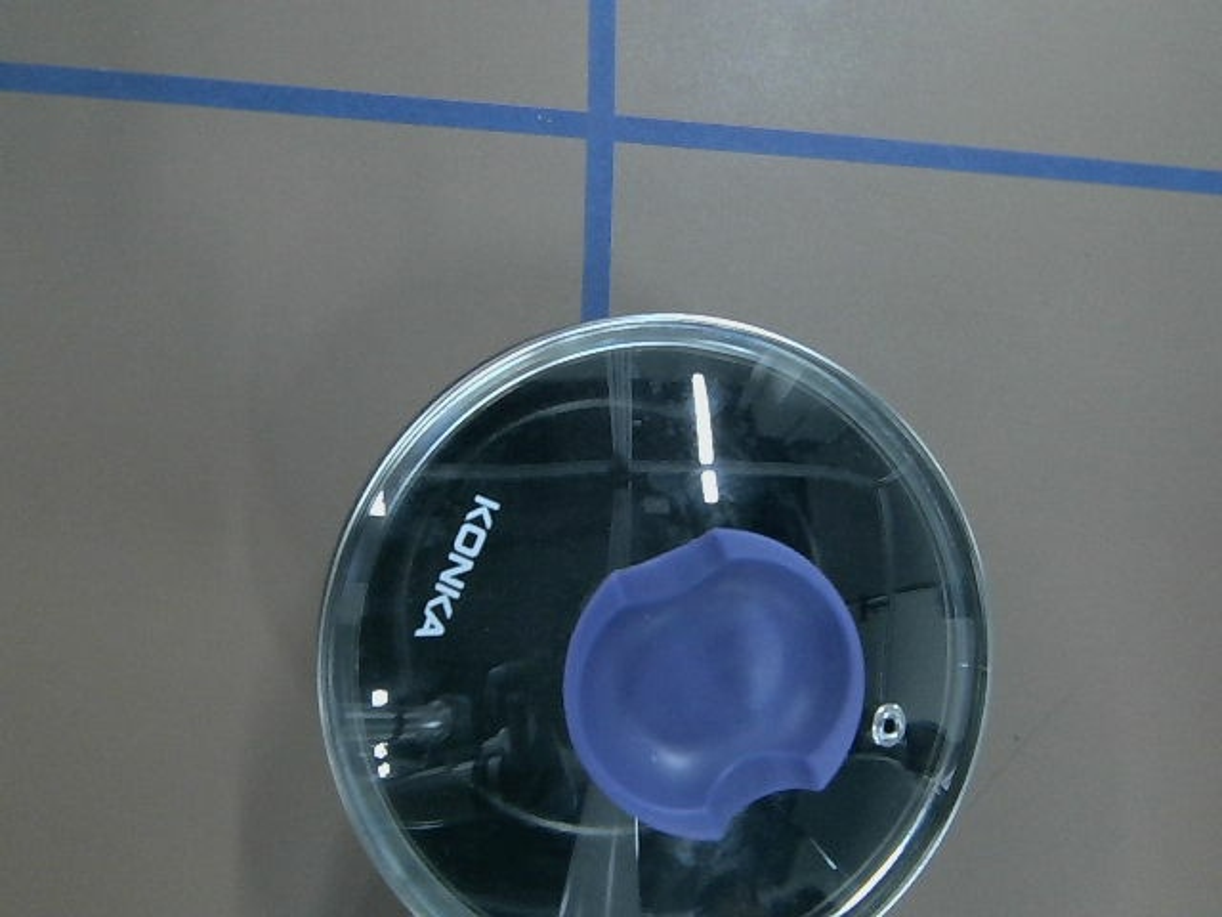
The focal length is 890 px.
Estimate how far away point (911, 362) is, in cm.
33.8
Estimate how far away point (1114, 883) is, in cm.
33.6
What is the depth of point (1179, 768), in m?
0.343
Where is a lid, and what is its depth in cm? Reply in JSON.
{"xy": [655, 635], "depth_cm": 18.5}
